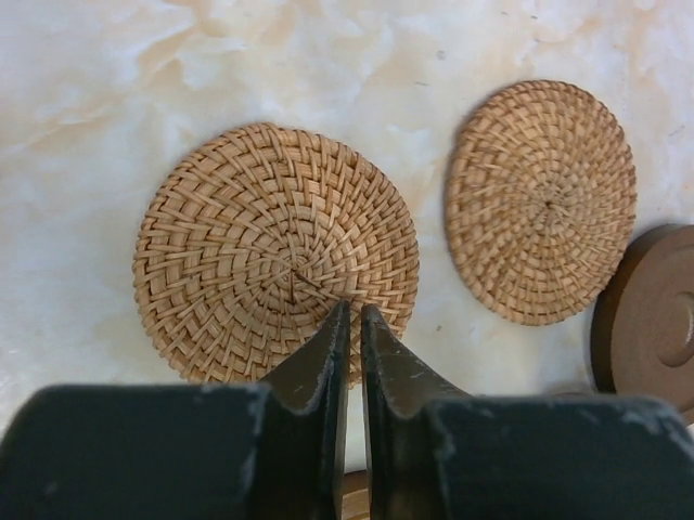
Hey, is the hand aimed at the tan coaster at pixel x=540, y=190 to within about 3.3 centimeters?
nope

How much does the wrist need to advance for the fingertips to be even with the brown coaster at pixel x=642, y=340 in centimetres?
2.8 centimeters

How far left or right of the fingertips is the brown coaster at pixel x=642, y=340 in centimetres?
14.9 centimeters to the right

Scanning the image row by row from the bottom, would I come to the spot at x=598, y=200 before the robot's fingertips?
nope

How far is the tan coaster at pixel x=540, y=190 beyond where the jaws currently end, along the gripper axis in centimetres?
5.8 centimeters

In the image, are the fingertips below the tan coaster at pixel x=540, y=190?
yep

